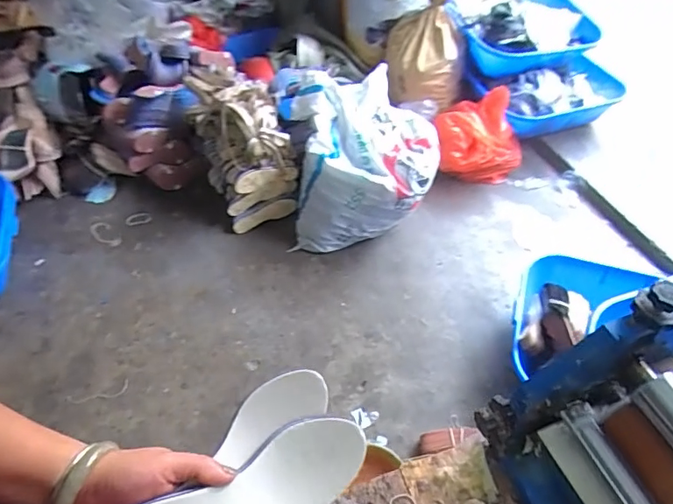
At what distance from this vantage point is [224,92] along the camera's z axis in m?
1.820

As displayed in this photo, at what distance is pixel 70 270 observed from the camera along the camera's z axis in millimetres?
1758

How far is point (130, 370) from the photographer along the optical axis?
4.855 feet

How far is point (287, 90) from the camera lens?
193.0cm

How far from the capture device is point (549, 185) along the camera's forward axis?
1.998 m

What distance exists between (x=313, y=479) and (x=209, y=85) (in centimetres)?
183.7

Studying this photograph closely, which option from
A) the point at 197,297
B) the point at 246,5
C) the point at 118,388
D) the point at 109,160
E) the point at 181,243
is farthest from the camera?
the point at 246,5

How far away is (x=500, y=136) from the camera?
1935mm

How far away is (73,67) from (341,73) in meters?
1.093

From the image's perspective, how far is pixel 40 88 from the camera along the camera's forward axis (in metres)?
1.875

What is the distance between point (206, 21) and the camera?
2.588 meters

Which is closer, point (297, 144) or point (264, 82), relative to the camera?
point (297, 144)

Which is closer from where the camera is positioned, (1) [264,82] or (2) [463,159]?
(2) [463,159]

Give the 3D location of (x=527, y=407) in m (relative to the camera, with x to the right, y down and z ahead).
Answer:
(0.201, 0.164, 0.523)

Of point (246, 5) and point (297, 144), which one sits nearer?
point (297, 144)

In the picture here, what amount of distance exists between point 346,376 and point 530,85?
154.3cm

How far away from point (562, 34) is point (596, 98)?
1.081ft

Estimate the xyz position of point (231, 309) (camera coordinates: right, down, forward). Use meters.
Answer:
(-0.339, 0.186, 1.607)

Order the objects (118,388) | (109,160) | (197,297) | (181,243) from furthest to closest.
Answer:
1. (109,160)
2. (181,243)
3. (197,297)
4. (118,388)

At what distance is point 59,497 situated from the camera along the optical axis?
14.62 inches

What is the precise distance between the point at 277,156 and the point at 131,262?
0.635 meters

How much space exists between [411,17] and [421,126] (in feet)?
2.135

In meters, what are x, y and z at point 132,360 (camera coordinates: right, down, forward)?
(-0.615, 0.330, 1.499)
